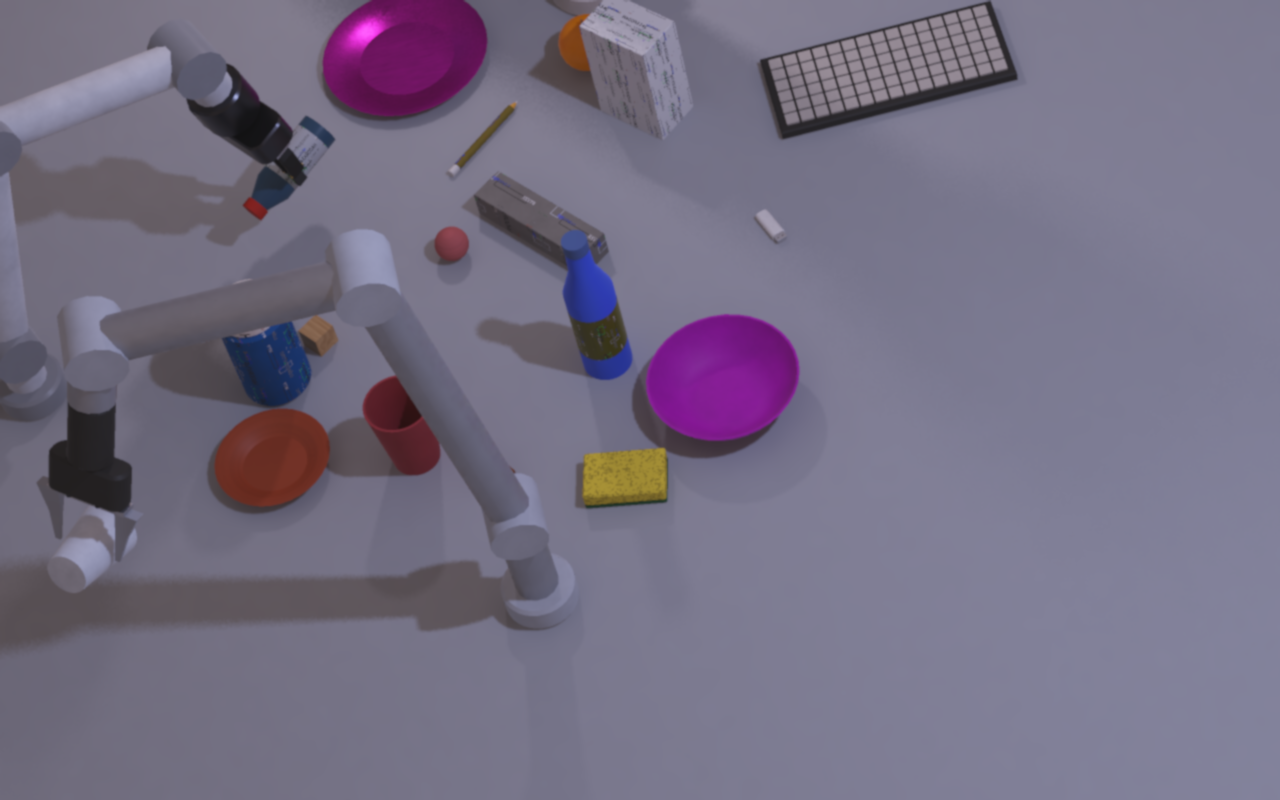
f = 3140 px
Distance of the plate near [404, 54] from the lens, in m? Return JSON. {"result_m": 4.09}
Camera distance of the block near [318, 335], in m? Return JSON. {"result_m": 3.80}
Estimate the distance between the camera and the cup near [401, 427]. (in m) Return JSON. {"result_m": 3.71}
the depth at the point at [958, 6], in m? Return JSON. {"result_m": 3.99}
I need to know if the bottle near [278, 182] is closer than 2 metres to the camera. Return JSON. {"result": false}
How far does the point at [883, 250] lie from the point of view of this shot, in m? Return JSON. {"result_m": 3.78}
